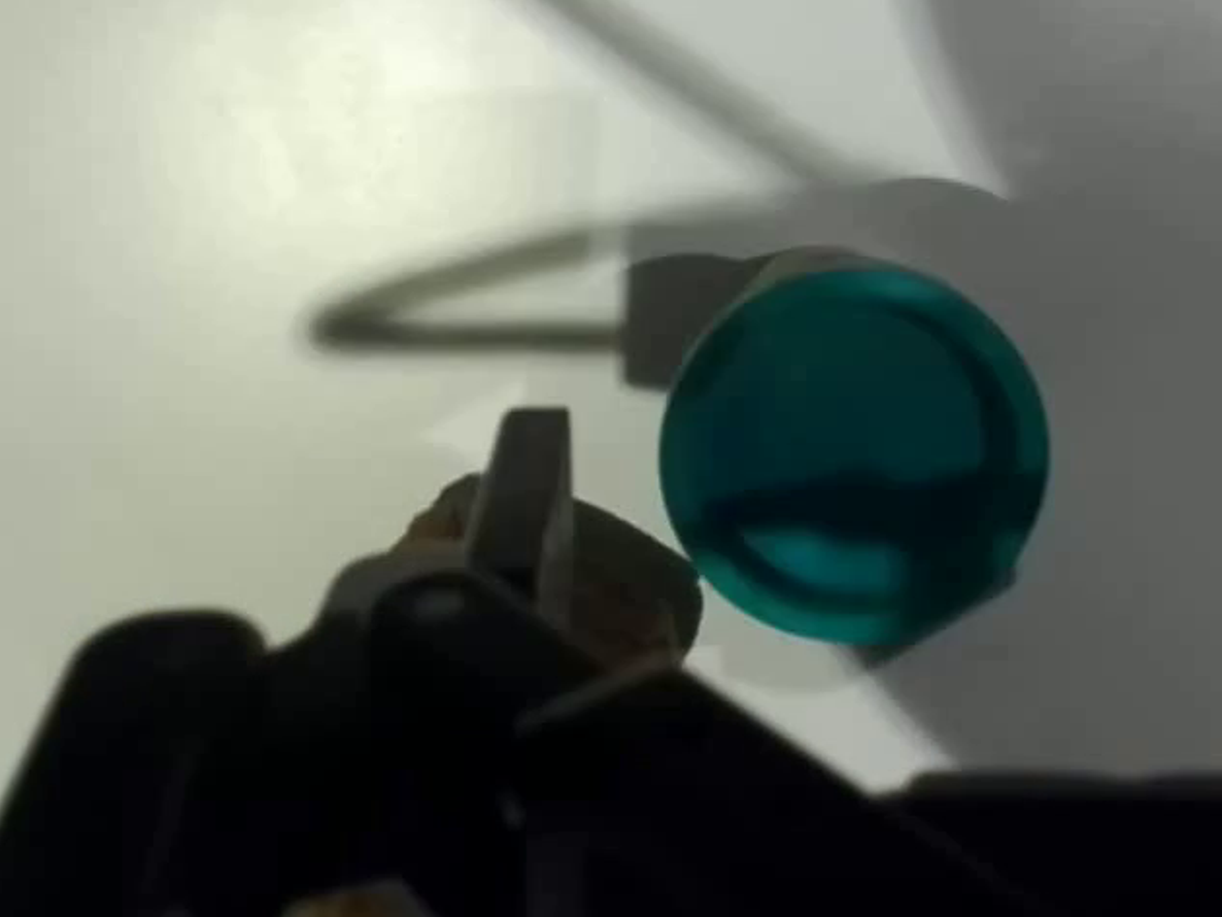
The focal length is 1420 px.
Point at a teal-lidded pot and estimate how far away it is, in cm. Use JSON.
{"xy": [849, 447], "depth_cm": 18.7}
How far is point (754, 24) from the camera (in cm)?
22.8
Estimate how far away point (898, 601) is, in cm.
18.9
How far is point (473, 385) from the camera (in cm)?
24.0
